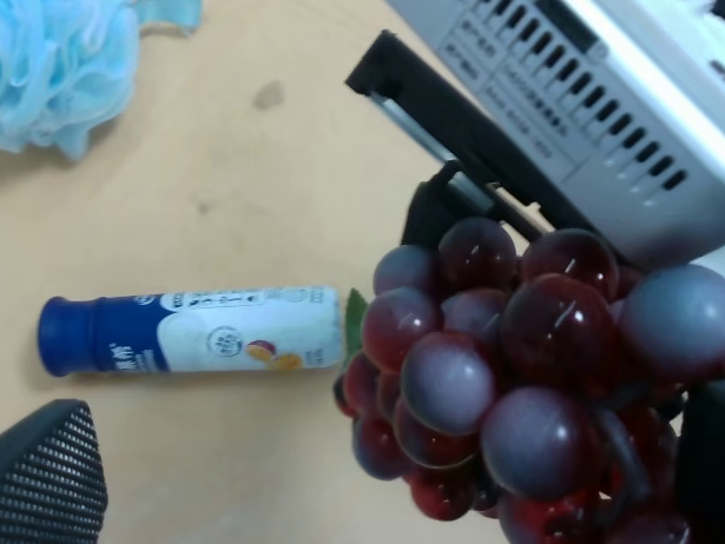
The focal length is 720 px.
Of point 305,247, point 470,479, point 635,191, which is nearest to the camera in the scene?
point 635,191

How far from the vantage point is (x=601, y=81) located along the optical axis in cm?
11.3

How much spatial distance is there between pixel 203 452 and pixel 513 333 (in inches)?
13.56

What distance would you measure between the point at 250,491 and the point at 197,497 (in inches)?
1.28

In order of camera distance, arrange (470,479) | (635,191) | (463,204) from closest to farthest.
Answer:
1. (635,191)
2. (470,479)
3. (463,204)

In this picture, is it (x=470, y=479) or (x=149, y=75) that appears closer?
(x=470, y=479)

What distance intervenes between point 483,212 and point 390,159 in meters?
0.297

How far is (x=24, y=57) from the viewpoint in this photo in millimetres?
419

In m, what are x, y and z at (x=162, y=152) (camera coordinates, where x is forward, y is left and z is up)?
(0.500, 0.138, 0.083)

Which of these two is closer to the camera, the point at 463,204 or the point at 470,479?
the point at 470,479

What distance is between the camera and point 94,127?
1.656 feet

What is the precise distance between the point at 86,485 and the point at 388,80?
0.130 meters

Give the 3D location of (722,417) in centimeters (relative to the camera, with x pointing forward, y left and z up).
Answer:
(10.5, -5.2, -2.1)

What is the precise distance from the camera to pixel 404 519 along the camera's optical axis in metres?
0.436

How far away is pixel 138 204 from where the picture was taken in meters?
0.491

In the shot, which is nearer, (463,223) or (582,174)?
(582,174)

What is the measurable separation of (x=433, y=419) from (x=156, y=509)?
34.3 cm

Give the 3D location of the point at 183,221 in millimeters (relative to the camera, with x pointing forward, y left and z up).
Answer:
(487, 121, 34)

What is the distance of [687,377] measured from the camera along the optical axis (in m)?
0.130

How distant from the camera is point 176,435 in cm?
45.2

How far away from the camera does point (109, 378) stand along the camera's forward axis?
46.1 centimetres

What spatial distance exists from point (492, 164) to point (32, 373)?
375mm

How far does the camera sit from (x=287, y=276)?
476mm
